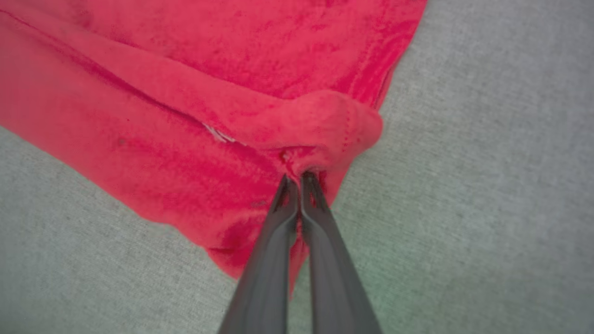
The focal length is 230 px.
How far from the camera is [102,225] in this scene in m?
0.12

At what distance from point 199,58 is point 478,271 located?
0.568 feet

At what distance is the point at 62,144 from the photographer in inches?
4.79

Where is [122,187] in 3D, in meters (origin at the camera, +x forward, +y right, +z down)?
(0.115, -0.088, 0.012)

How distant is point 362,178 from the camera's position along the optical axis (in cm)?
10.9

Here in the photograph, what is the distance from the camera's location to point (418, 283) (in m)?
0.10

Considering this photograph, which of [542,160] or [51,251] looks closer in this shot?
[542,160]

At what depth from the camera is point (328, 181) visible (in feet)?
0.34

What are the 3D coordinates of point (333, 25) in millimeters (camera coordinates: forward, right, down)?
(115, 20, -71)

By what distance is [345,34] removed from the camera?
11.4 cm

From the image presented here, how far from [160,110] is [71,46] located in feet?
0.22

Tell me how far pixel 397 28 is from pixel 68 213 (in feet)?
0.67

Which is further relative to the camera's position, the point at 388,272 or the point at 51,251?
the point at 51,251

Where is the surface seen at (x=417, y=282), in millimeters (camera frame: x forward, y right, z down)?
(103, 56, 54)

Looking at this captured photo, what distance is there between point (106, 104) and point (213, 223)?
0.09 meters

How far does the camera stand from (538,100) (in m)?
0.11

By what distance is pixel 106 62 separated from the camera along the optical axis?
0.387ft

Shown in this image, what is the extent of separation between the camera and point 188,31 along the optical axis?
0.403ft

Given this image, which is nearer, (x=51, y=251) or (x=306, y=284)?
(x=306, y=284)

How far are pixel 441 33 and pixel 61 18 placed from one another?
0.714ft

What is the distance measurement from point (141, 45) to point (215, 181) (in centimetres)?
8.8
